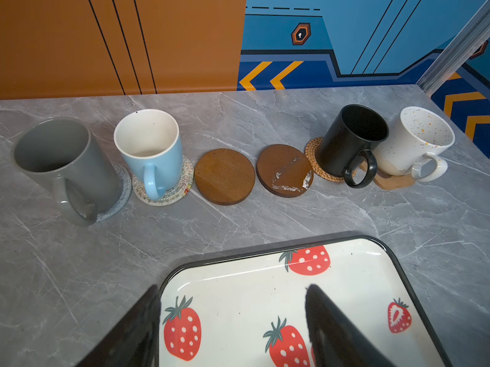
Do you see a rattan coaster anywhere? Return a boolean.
True
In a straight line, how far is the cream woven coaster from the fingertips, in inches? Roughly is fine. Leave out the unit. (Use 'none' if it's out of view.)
11
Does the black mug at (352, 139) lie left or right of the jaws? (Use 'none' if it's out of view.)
right
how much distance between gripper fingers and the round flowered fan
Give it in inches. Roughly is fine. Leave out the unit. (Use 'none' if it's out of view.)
none
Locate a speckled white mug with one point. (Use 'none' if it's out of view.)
(415, 139)
